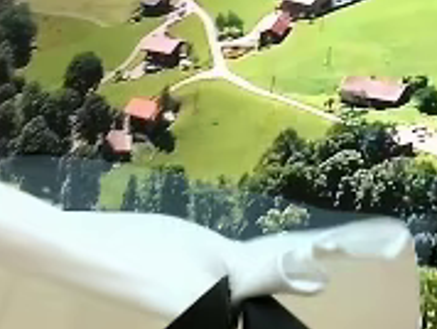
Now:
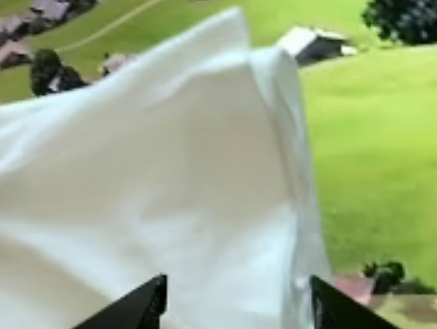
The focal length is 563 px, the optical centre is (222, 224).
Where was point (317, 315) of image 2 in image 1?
on the gripper
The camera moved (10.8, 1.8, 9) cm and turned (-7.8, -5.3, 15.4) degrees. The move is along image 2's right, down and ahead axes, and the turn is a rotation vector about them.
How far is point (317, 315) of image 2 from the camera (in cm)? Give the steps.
Same point in image 1: it moves with the camera, so can't triangulate
Depth ≈ 15.1 cm
